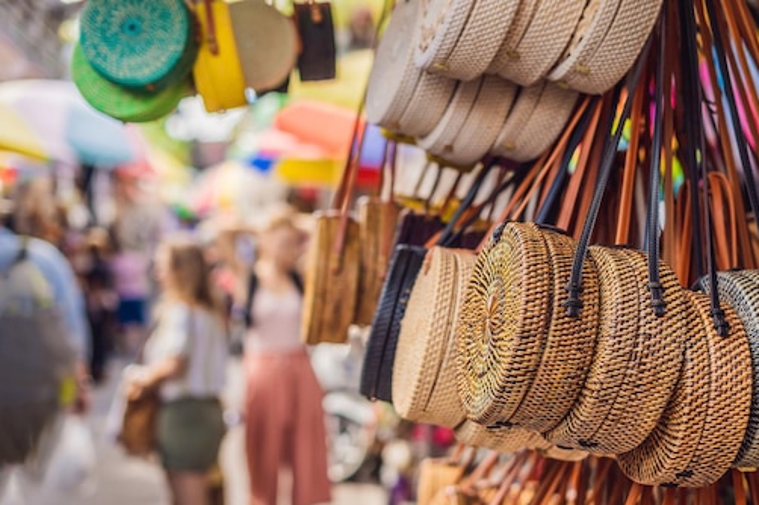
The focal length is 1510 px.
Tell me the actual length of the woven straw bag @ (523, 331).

0.19 meters.

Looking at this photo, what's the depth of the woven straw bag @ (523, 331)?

1.41 meters.

